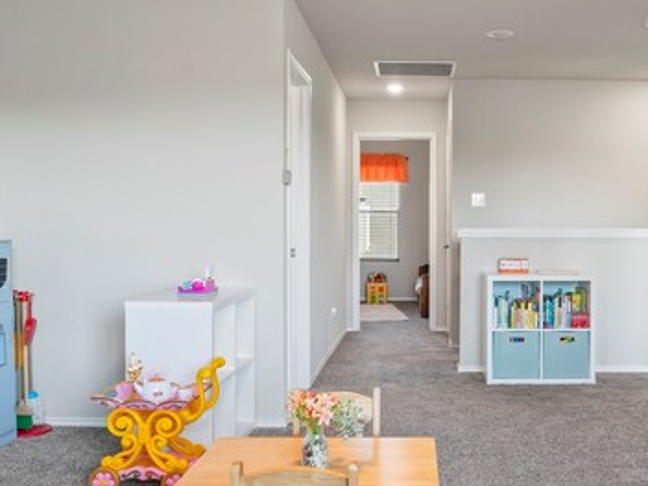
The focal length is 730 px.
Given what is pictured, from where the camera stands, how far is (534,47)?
5422mm

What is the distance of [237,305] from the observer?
4.19 meters

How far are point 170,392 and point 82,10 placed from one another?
7.73 ft

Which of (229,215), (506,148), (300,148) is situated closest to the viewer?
(229,215)

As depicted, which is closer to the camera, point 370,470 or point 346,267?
point 370,470

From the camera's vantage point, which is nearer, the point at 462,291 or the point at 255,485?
the point at 255,485

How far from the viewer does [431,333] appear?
308 inches

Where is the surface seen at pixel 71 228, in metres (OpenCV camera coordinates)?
(-1.44, -0.09, 4.47)

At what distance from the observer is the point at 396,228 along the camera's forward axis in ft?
36.9

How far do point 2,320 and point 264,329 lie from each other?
1369 mm

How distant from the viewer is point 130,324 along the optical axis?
12.0 feet

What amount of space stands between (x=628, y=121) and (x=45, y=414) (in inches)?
209

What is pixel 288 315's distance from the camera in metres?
4.63

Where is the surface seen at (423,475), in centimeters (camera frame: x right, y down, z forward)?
(25, 59, 183)

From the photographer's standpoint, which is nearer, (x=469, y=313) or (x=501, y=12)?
(x=501, y=12)

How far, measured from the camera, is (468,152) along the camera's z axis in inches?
263

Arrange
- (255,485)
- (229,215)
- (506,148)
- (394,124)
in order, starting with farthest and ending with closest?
1. (394,124)
2. (506,148)
3. (229,215)
4. (255,485)

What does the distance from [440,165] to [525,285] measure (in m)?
2.85

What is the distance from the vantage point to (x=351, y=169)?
8.00m

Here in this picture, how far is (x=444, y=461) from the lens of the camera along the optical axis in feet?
11.7

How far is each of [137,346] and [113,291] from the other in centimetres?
87

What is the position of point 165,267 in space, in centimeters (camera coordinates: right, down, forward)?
(-90, 14, 439)

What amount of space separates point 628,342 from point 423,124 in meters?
3.44
